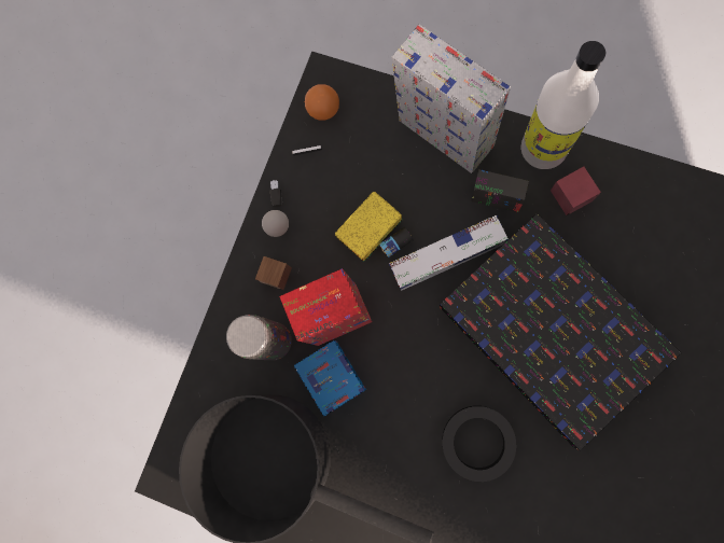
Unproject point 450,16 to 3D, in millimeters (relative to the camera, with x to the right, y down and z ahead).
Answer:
(304, -869, 2074)

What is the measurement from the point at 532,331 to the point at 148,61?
182.3 centimetres

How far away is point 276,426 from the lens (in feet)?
3.17

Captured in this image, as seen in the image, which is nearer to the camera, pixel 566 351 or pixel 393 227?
pixel 566 351

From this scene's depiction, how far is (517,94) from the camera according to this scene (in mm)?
2003

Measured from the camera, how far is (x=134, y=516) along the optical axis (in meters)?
1.92

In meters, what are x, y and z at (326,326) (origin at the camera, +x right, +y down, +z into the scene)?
(-0.047, 0.075, 0.825)

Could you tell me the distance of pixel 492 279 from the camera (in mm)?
921

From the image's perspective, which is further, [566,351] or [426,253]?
[426,253]

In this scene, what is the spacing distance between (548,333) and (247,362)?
476mm

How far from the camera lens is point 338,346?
0.96 meters

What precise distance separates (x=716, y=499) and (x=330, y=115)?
833 millimetres

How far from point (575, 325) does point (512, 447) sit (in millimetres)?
204

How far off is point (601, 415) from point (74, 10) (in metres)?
2.27

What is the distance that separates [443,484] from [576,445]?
207mm

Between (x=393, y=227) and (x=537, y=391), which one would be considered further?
(x=393, y=227)

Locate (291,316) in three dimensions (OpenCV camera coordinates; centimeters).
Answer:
(-9.6, 6.1, 83.3)

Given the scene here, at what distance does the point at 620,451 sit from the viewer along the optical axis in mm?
907

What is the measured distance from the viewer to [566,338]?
35.23 inches

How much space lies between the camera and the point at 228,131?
2094mm

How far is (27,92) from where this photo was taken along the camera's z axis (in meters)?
2.20
